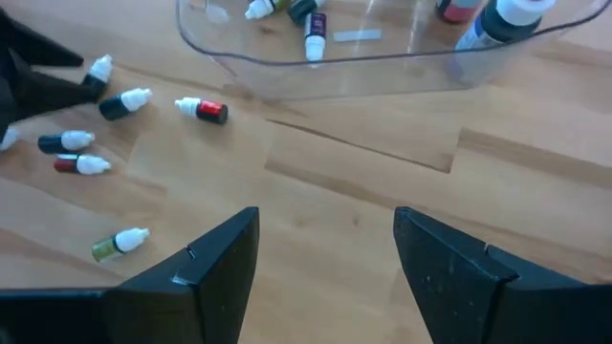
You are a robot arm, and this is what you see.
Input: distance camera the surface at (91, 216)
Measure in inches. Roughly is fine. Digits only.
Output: 11
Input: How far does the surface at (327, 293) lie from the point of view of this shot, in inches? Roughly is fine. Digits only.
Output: 10
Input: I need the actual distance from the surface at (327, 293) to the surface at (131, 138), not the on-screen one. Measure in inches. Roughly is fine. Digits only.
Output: 9
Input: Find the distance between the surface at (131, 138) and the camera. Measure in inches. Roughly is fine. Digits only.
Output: 12
